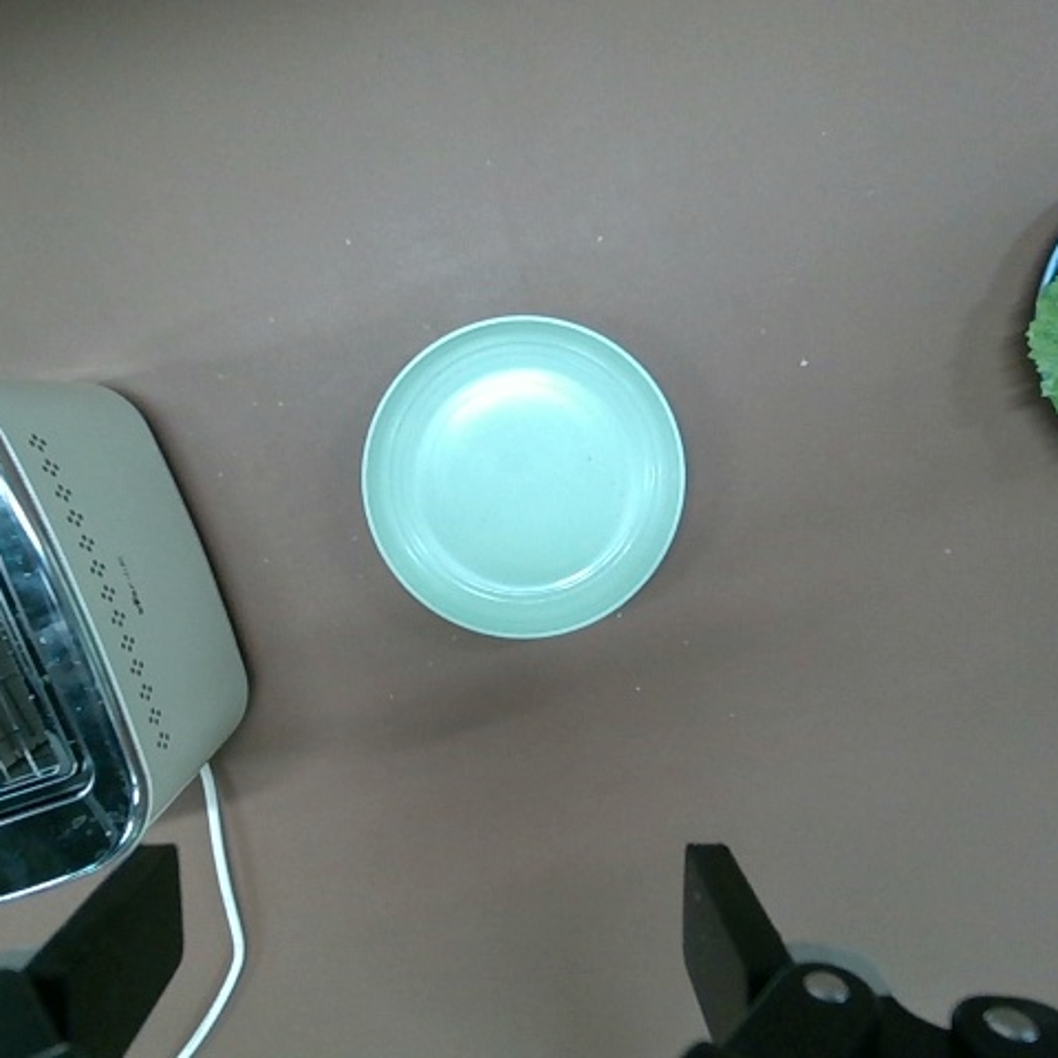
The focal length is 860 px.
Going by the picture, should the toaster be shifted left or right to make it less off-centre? right
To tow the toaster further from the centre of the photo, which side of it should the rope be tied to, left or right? left
